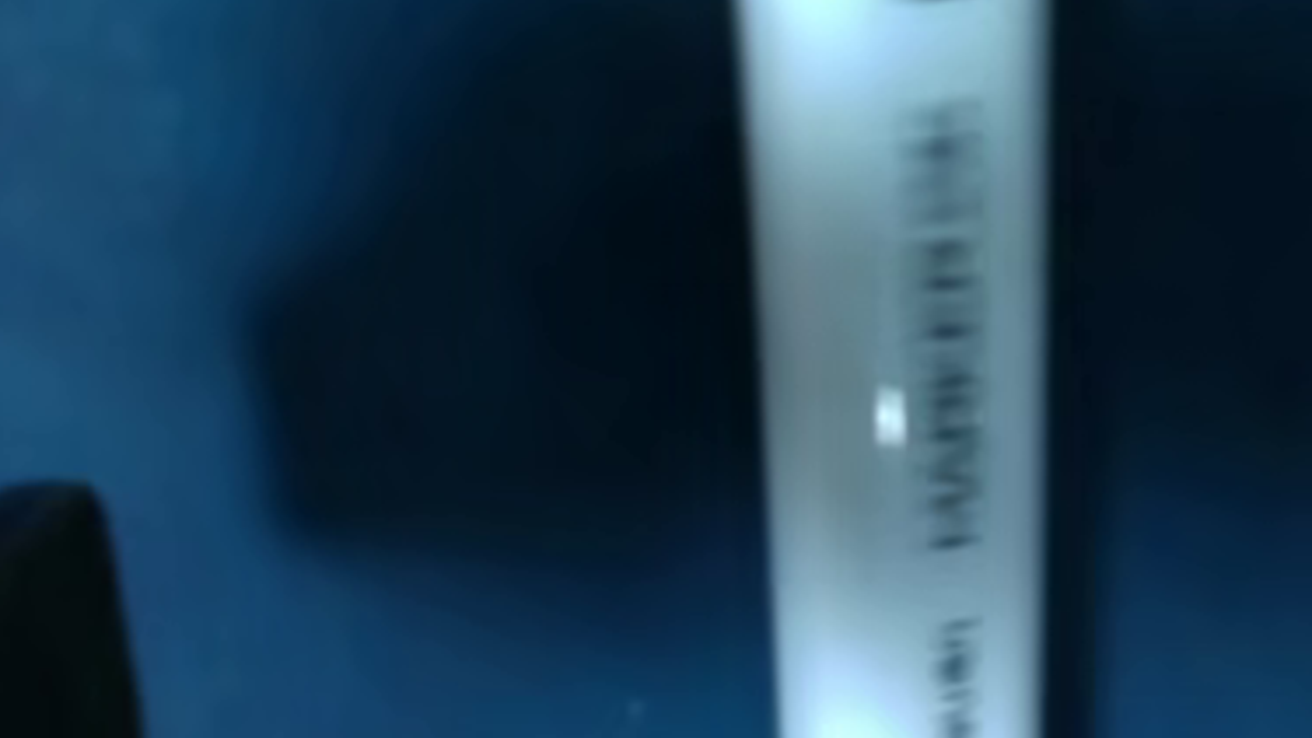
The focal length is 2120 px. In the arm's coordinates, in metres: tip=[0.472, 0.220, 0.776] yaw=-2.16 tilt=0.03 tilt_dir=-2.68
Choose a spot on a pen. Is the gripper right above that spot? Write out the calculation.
Pen: at (876, 120)
Where the gripper would land: (947, 591)
Offset right in the picture ≈ -0.004 m
Offset up in the picture ≈ 0.031 m
Picture right, in the arm's axes = (cos(yaw), sin(yaw)) = (cos(-2.16), sin(-2.16)) = (-0.556, -0.831)
Picture up, in the arm's axes = (-sin(yaw), cos(yaw)) = (0.831, -0.556)
Move = offset right × picture right + offset up × picture up = -0.004 × (-0.556, -0.831) + 0.031 × (0.831, -0.556) = (0.028, -0.014) m
Target = tip + move = (0.472, 0.220) + (0.028, -0.014) = (0.500, 0.206) m
Distance to move = √(0.028² + (-0.014)²) = 0.031 m
Lined up (within 0.02 m)? 0.031 ≥ 0.02, so no
